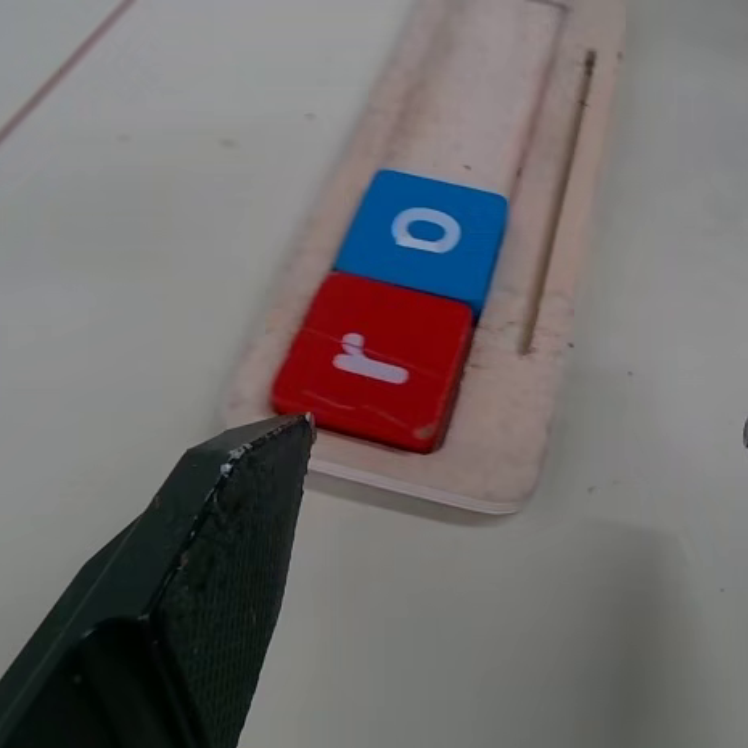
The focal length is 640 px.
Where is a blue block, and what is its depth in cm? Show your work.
Location: (423, 234)
Edges: (357, 212), (496, 258)
Apparent size = √((496 − 357)² + (258 − 212)²) = 146 px
Physical size ≈ 3.4 cm
Depth = focal length × physical size / apparent size = 640 × 3.4 / 146 = 14.9 cm
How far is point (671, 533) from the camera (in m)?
0.13
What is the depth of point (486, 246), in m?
0.14
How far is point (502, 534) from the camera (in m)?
0.13
